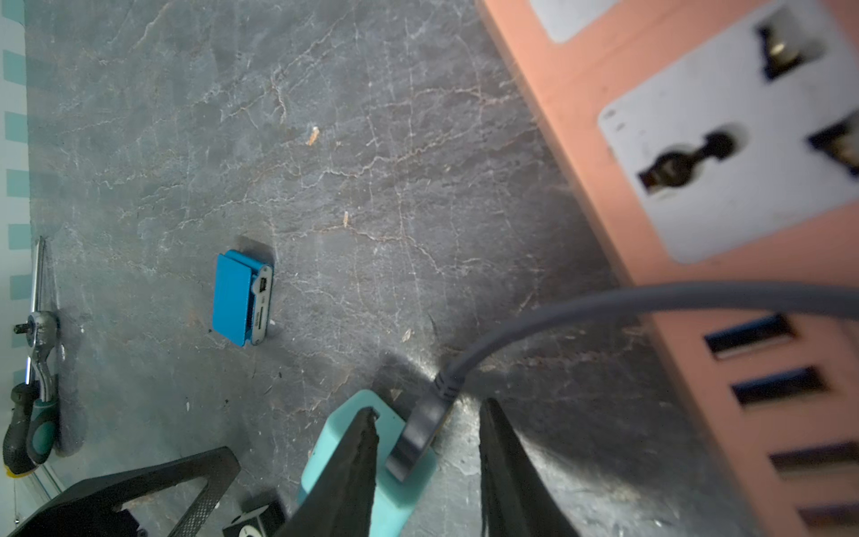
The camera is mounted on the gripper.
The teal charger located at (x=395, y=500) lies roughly 2.5 cm from the fingertips.
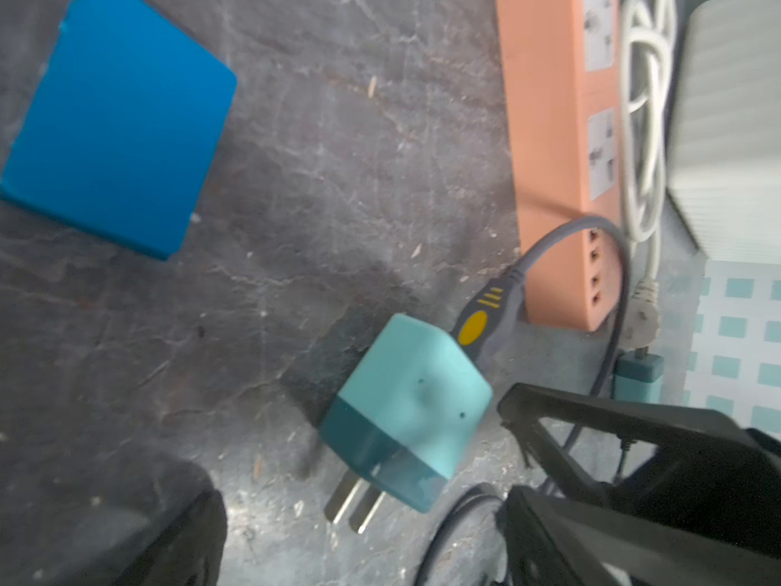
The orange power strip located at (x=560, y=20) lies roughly 17.7 cm from the fingertips.
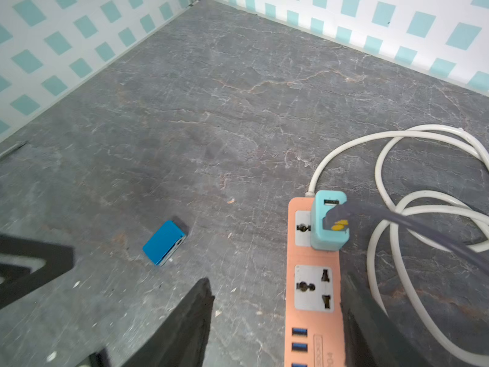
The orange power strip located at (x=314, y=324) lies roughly 10.8 cm from the fingertips.
